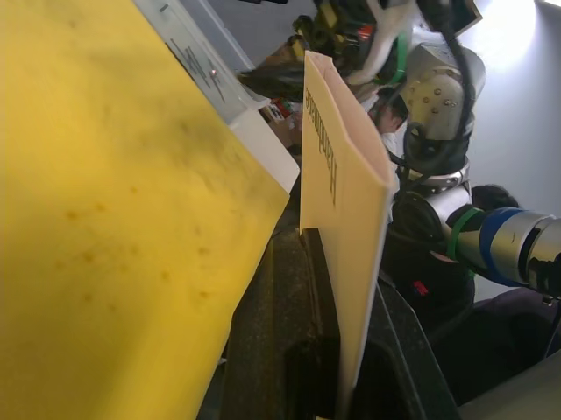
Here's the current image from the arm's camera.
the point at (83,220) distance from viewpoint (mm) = 179
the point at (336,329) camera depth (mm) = 61
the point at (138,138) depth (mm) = 256
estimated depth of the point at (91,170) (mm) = 203
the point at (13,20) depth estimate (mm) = 215
